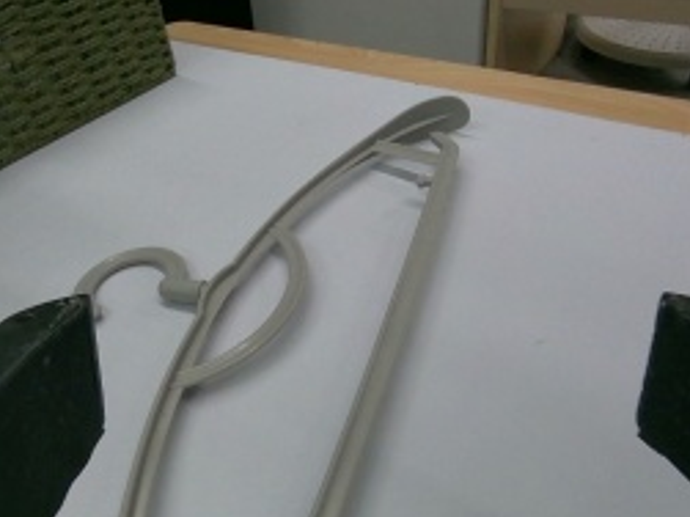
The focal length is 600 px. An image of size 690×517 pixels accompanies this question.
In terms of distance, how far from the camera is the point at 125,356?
282 millimetres

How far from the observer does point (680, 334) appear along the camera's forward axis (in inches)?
3.48

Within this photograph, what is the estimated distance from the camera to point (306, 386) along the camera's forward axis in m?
0.261

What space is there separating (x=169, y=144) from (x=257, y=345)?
232 millimetres

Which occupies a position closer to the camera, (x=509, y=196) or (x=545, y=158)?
(x=509, y=196)

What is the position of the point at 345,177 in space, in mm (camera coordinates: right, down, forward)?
(0, -51, 385)

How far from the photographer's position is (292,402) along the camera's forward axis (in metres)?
0.254

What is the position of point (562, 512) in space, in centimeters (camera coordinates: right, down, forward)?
(7.6, 9.0, 21.0)

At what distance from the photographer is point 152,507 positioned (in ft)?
0.722

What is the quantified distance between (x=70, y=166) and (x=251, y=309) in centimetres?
22.4

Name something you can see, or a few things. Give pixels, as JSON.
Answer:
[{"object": "hanger", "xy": [312, 323]}]

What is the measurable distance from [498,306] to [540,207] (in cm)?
8.7

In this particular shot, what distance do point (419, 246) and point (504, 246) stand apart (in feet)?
0.154

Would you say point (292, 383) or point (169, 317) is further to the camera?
point (169, 317)

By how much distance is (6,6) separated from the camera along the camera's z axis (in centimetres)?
41.2

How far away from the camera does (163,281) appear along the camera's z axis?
314 millimetres

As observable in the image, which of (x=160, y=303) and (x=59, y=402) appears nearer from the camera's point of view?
(x=59, y=402)

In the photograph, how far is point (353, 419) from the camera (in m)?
0.239
